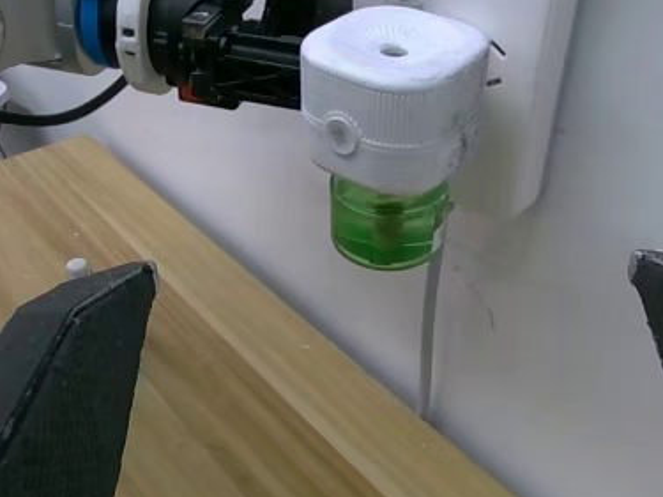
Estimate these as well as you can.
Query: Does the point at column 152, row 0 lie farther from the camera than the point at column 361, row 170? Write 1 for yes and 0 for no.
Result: 1
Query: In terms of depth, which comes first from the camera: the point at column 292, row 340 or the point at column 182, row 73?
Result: point at column 182, row 73
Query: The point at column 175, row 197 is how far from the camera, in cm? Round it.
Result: 62
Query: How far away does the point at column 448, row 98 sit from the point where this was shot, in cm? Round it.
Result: 20
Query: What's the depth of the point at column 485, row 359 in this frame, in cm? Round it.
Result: 38
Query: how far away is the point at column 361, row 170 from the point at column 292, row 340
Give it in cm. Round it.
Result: 28
